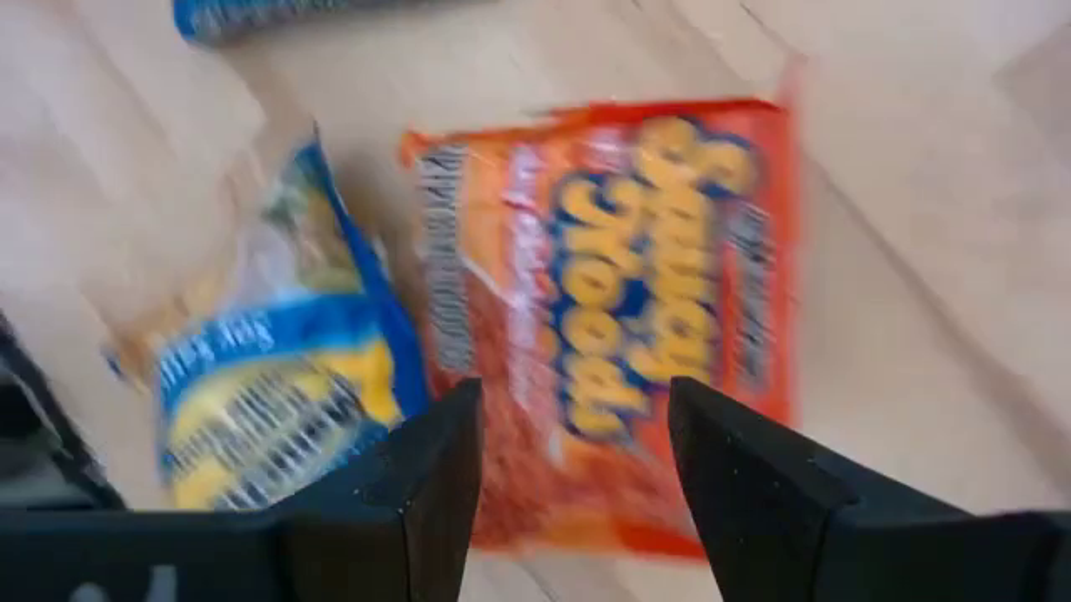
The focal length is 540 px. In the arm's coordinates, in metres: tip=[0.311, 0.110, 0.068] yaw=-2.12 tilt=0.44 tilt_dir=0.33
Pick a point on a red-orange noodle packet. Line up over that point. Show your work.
Red-orange noodle packet: pixel (609, 316)
Going straight down, the gripper lands at: (634, 347)
Error right in the picture ≈ -0.008 m
Error up in the picture ≈ 0.009 m
Picture right, in the arm's axes = (cos(yaw), sin(yaw)) = (cos(-2.12), sin(-2.12)) = (-0.522, -0.853)
Picture up, in the arm's axes = (-sin(yaw), cos(yaw)) = (0.853, -0.522)
Move = error right × picture right + error up × picture up = -0.008 × (-0.522, -0.853) + 0.009 × (0.853, -0.522) = (0.012, 0.002) m
Target = tip + move = (0.311, 0.110) + (0.012, 0.002) = (0.323, 0.112) m
Distance to move = √(0.012² + 0.002²) = 0.012 m
Lined up already (within 0.02 m)? 0.012 < 0.02, so yes
